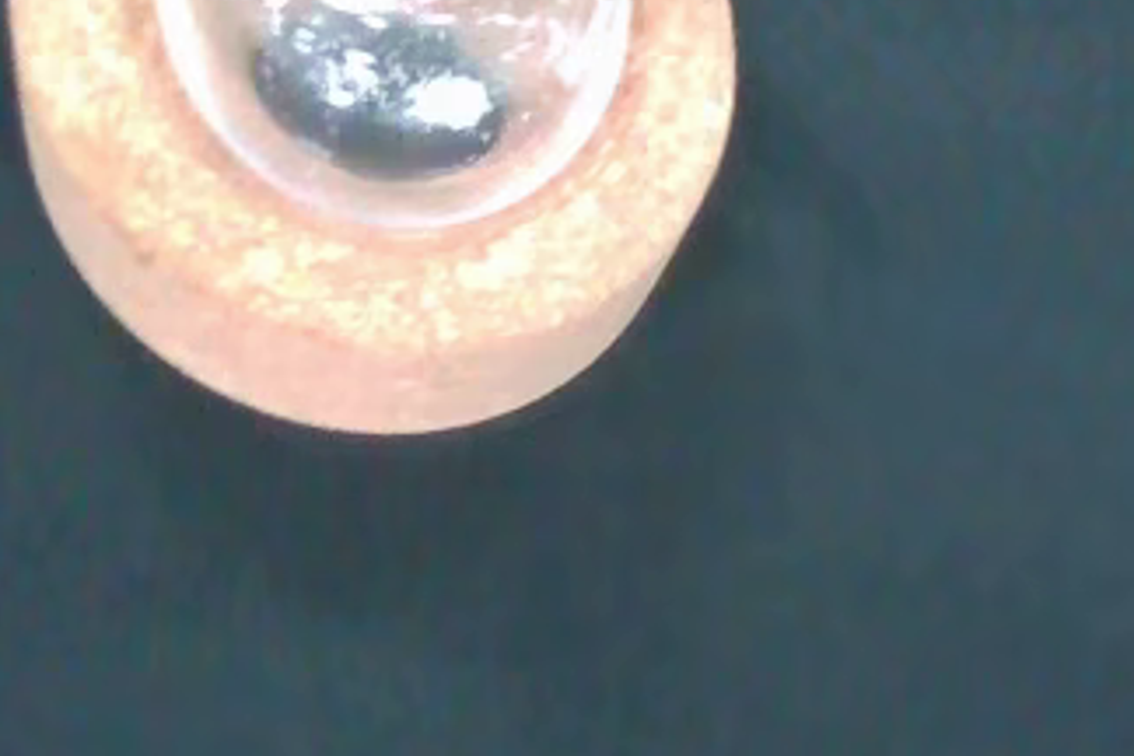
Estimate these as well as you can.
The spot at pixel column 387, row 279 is 3.0 cm above the tabletop.
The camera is 24.6 cm above the tabletop.
